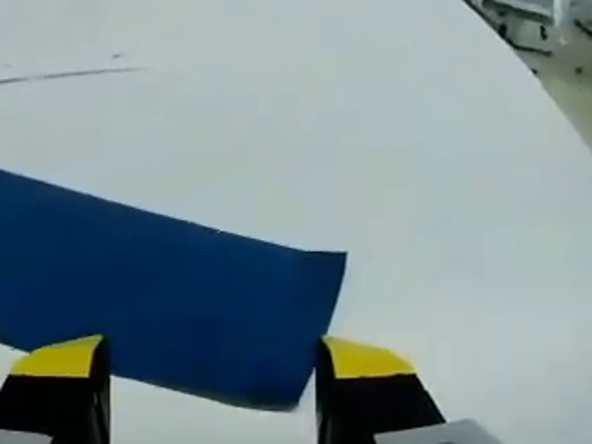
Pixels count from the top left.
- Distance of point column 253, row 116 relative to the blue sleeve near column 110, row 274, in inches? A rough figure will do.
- About 6 in, straight-line.
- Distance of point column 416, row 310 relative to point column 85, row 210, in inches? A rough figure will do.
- About 8 in, straight-line.
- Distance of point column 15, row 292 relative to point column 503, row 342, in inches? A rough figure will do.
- About 11 in, straight-line.
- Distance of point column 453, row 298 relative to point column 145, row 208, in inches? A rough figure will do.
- About 7 in, straight-line.
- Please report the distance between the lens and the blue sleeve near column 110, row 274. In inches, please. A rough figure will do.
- It's 8 in away.
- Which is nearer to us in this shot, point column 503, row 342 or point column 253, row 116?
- Point column 503, row 342 is closest.
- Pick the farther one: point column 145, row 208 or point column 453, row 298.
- Point column 145, row 208 is further.
